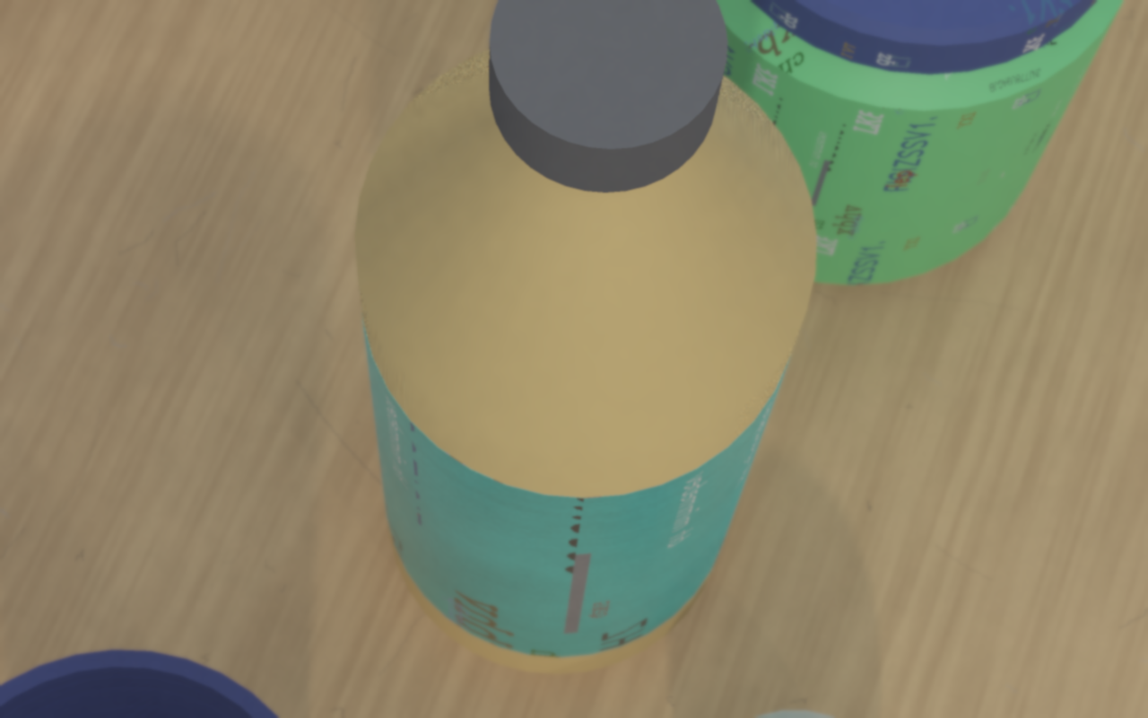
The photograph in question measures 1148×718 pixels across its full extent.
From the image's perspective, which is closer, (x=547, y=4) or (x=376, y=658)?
(x=547, y=4)

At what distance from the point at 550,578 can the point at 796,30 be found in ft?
0.348

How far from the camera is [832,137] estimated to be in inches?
17.10

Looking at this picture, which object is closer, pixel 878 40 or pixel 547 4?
pixel 547 4

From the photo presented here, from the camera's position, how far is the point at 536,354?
32.7 centimetres

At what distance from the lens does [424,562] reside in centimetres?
43.4

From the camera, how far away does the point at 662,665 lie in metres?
0.472

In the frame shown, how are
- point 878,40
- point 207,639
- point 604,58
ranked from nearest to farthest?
point 604,58 < point 878,40 < point 207,639

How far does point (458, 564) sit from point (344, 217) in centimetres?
11.5

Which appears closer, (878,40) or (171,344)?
(878,40)

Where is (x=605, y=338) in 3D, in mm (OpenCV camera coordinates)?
(4, -3, 324)

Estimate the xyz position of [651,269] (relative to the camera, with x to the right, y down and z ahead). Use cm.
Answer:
(1.1, -1.2, 31.7)

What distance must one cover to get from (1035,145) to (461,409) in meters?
0.171

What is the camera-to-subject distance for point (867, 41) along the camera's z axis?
0.406 metres

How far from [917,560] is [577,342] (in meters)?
0.179

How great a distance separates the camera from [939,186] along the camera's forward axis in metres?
0.452

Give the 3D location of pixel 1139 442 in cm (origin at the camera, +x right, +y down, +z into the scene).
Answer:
(12.0, 1.8, 49.3)

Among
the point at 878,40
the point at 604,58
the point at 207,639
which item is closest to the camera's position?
the point at 604,58

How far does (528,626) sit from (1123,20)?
8.11 inches

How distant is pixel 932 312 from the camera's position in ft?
1.646

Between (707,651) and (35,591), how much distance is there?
13.7cm

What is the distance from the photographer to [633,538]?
38.4 centimetres

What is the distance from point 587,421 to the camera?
33.4 centimetres
